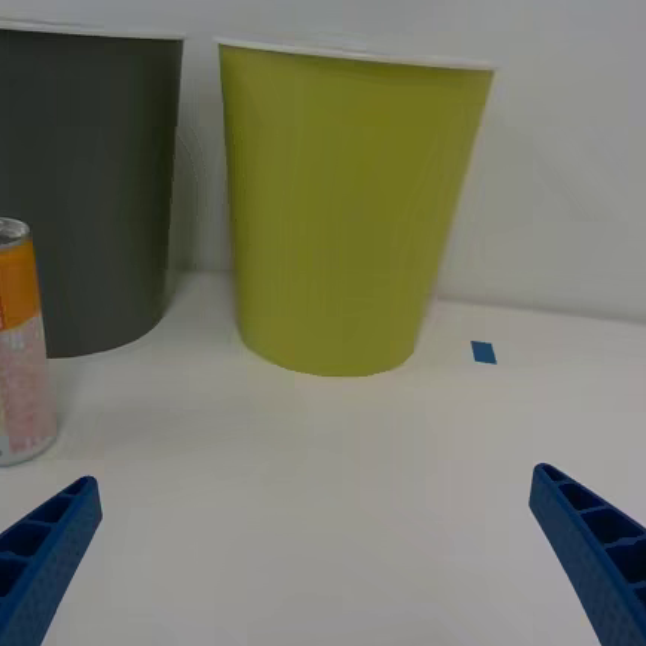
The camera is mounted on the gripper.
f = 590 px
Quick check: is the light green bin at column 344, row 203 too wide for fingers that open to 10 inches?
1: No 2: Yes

1

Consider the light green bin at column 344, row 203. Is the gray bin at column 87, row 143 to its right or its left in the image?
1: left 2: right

1

